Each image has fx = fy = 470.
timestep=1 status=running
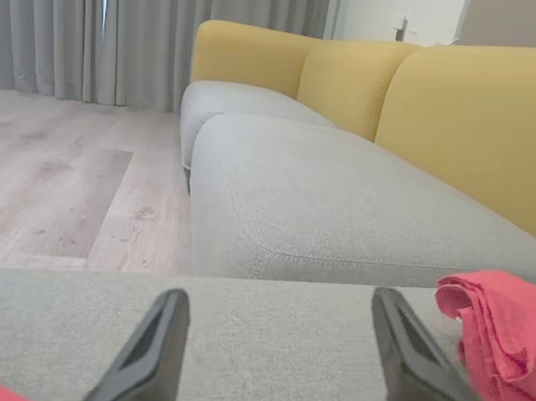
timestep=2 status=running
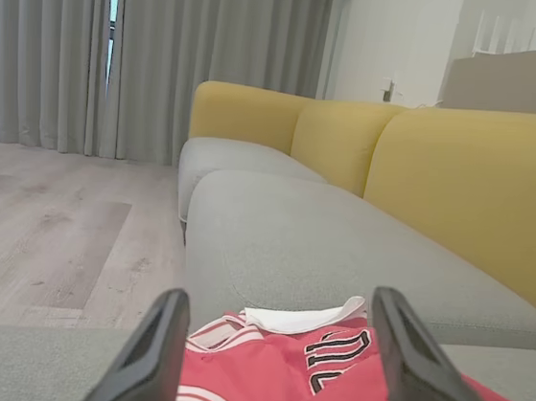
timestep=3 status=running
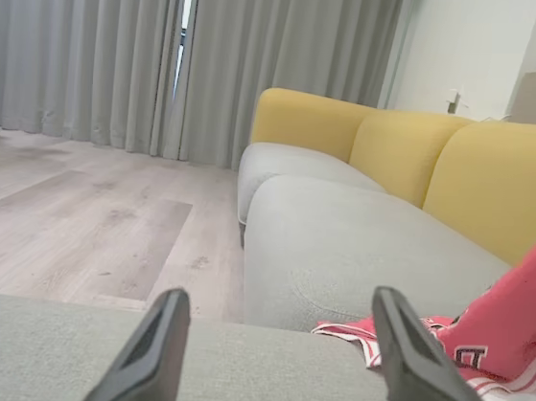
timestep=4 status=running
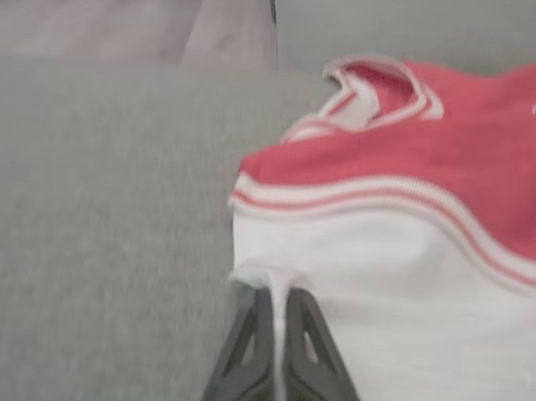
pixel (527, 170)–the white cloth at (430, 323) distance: 9 cm
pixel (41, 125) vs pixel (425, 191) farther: pixel (41, 125)
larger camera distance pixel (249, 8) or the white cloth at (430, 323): pixel (249, 8)
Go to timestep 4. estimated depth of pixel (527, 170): 19 cm
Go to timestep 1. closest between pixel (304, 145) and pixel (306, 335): pixel (306, 335)
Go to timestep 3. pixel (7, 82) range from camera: 353 cm
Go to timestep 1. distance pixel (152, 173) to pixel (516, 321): 187 cm
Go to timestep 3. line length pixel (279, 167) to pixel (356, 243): 106 cm
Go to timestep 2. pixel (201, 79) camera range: 359 cm
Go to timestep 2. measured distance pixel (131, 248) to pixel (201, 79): 216 cm
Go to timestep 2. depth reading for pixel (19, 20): 331 cm
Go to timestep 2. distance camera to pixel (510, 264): 92 cm
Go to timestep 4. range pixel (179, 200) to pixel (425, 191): 9 cm
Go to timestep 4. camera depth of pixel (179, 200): 19 cm
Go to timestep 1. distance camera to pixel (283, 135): 121 cm
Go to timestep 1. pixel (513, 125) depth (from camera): 100 cm
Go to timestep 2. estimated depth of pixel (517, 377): 43 cm
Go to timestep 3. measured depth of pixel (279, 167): 190 cm
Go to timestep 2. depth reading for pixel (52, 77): 341 cm
